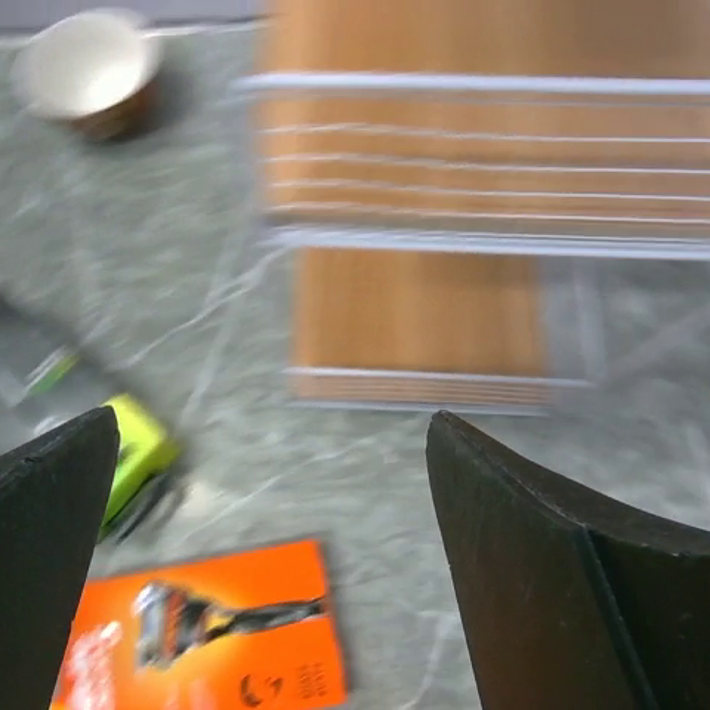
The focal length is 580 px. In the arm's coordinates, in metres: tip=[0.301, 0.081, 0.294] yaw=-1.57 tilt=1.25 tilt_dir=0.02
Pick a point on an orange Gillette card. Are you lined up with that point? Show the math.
Orange Gillette card: pixel (228, 632)
Where the gripper would land if lowered vertically: (317, 522)
Offset right in the image: about -0.057 m
Offset up in the image: about -0.070 m
Image right, in the arm's axes = (cos(yaw), sin(yaw)) = (cos(-1.57), sin(-1.57)) = (0.001, -1.000)
Image up, in the arm's axes = (-sin(yaw), cos(yaw)) = (1.000, 0.001)
Move = offset right * image right + offset up * image up = -0.057 * (0.001, -1.000) + (-0.070) * (1.000, 0.001) = (-0.070, 0.057) m
Goal = tip + move = (0.301, 0.081) + (-0.070, 0.057) = (0.231, 0.138) m
Length of the move = sqrt((-0.070)^2 + 0.057^2) = 0.090 m
Lined up (within 0.02 m)? 0.090 >= 0.02, so no
